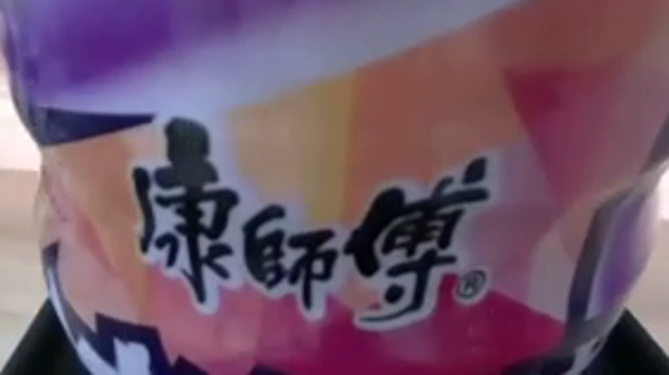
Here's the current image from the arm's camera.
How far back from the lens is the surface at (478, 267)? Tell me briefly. The surface at (478, 267) appears at a camera distance of 6.6 cm.
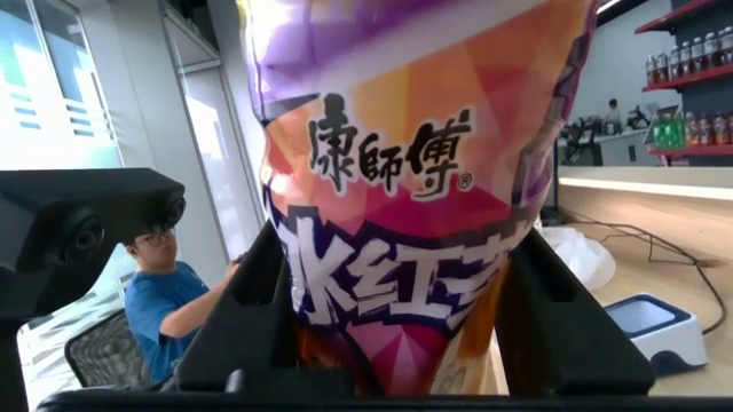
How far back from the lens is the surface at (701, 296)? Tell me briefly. The surface at (701, 296) appears at a camera distance of 62.3 cm.
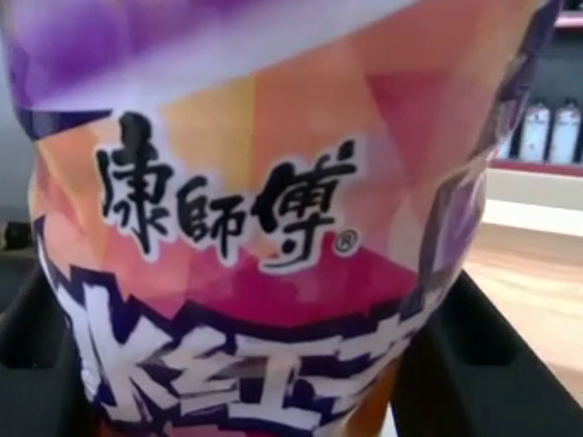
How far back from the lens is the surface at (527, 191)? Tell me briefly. The surface at (527, 191) appears at a camera distance of 43.5 cm.
